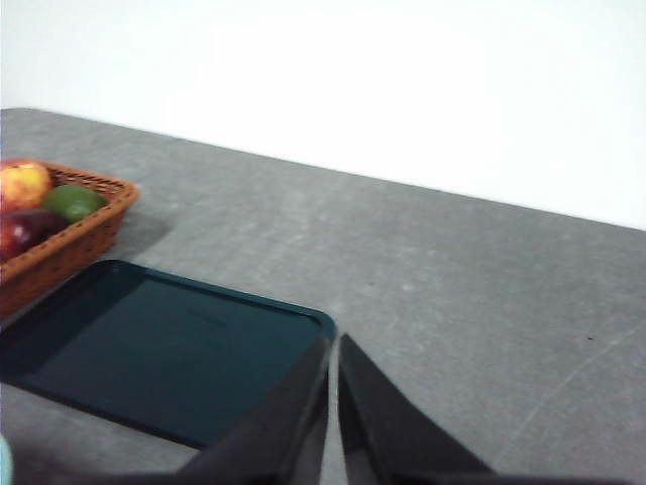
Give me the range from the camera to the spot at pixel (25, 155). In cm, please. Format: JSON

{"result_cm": 70.9}

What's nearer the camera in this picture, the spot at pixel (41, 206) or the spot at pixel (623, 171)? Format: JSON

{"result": "spot at pixel (41, 206)"}

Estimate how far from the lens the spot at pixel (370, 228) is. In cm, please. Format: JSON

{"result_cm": 60.6}

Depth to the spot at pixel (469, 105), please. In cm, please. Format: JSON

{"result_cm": 65.5}

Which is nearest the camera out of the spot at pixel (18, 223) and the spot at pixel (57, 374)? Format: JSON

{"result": "spot at pixel (57, 374)"}

